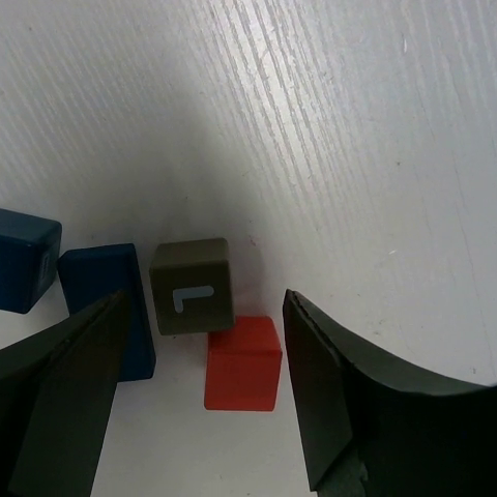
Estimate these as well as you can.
Straight-line range from the fingertips to the red cube at (244,357): three centimetres.
Compared with the jaws, the blue cube at (2,253) is off to the left.
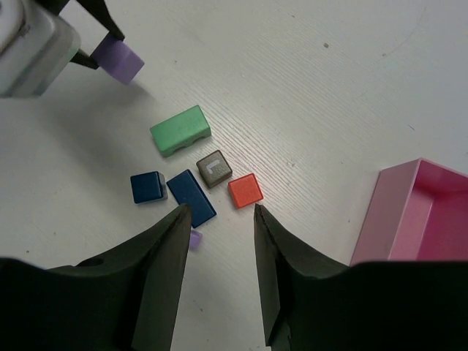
Straight-line range from the fingertips to the green bar: eighteen centimetres.
Compared with the jaws, the purple block at (112,55) is off to the left.
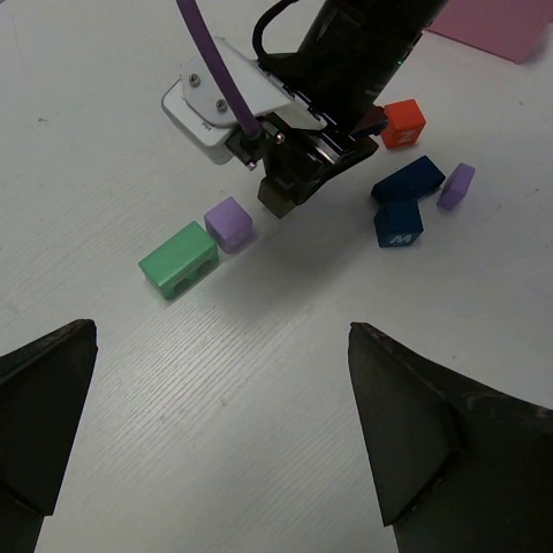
Straight-line range from the fingertips to the green block: twenty-two centimetres.
Compared with the jaws, the blue cube at (399,225) is off to the right.
